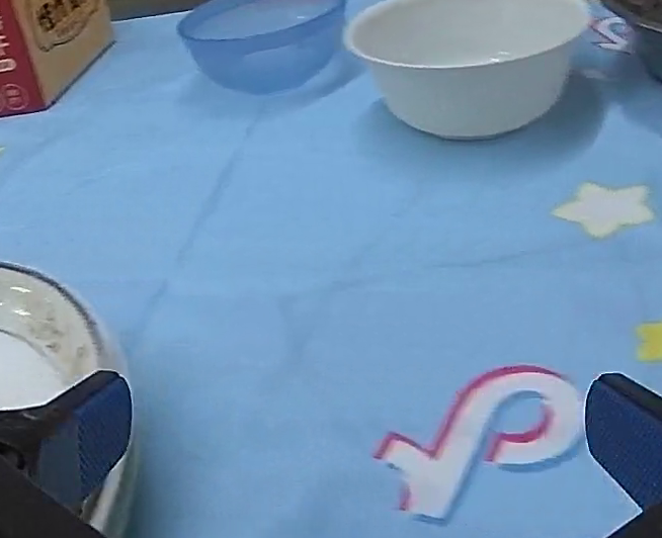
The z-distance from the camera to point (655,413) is 11 cm.
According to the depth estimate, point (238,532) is 19 cm from the camera.
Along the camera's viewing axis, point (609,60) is 37 cm out.
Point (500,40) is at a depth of 37 cm.
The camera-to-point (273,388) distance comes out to 23 cm.
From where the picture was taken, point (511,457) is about 19 cm away.
